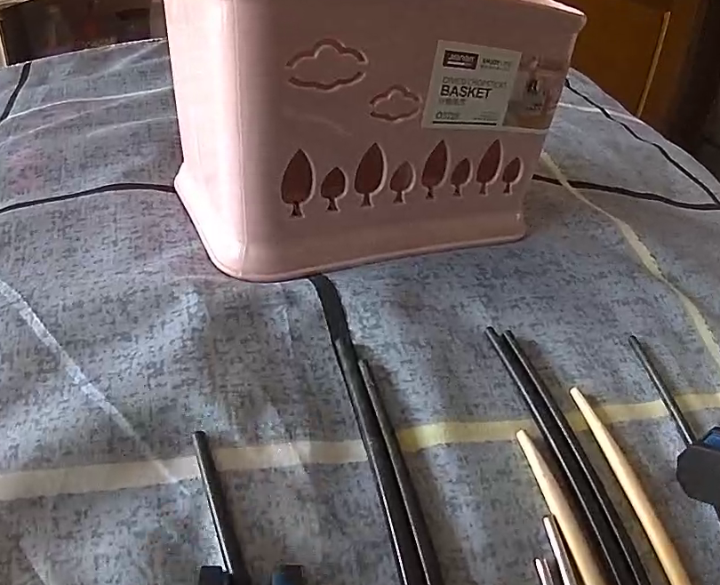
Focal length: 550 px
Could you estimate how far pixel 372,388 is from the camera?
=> About 0.162 metres.
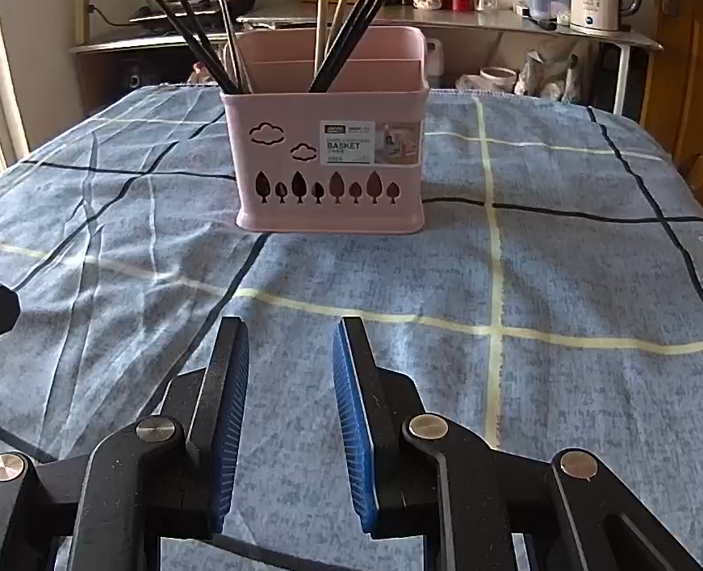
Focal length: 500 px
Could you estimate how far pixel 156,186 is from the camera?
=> About 0.441 metres.
